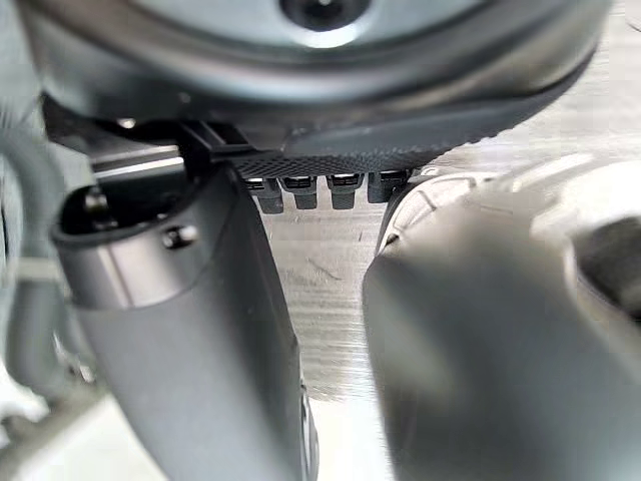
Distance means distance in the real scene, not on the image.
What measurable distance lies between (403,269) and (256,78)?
0.183ft

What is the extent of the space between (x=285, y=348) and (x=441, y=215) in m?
0.082

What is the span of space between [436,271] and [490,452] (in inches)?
1.50

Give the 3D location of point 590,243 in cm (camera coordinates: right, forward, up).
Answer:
(5.5, 6.3, 0.1)

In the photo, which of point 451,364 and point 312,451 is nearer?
point 451,364

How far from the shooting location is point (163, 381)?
0.052m

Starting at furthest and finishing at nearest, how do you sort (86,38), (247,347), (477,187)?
(477,187)
(247,347)
(86,38)

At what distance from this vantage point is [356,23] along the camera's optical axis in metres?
0.038

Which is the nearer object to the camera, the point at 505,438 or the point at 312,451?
the point at 505,438

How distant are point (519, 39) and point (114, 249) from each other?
2.44 inches

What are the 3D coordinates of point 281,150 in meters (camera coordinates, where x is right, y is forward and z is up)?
(-0.009, 0.061, 0.019)

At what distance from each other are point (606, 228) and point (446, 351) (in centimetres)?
4.4

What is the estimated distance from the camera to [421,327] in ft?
0.211

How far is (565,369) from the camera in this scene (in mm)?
45

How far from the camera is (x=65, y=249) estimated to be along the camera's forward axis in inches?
1.66

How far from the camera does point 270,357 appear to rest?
0.064m

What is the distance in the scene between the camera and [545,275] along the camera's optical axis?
58 mm

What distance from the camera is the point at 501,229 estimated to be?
0.239ft

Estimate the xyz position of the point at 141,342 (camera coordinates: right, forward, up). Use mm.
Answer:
(-29, 48, -15)

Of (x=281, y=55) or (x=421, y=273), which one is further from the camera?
(x=421, y=273)

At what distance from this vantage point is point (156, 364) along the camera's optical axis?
0.165ft

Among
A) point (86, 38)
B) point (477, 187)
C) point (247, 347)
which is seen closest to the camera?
point (86, 38)

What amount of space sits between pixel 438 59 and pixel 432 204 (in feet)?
0.286
